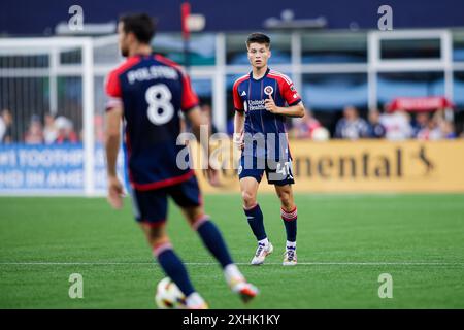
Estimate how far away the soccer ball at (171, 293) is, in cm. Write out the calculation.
Endpoints: (167, 277), (167, 308)
True size ≈ 25.1 cm
Size in the image = 308 - 277 = 31 px
Focal length ≈ 1920 px
Depth = focal length × true size / size in the image = 1920 × 25.1 / 31 = 1554.6 cm
